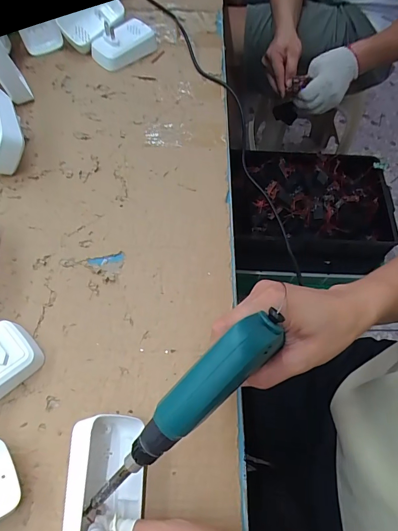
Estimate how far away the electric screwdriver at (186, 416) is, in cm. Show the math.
Edges: (82, 513), (282, 326)
Actual size across the line of sight ~ 17.7 cm
Apparent size = sqrt((282 - 82)**2 + (513 - 326)**2) = 274 px
Focal length ~ 370 px
Distance = focal length * actual size / apparent size = 370 * 17.7 / 274 = 23.9 cm
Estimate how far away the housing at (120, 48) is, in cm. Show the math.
Edges: (92, 57), (151, 28)
Actual size across the line of sight ~ 9.7 cm
Apparent size = sqrt((151 - 92)**2 + (57 - 28)**2) = 66 px
Distance = focal length * actual size / apparent size = 370 * 9.7 / 66 = 54.4 cm
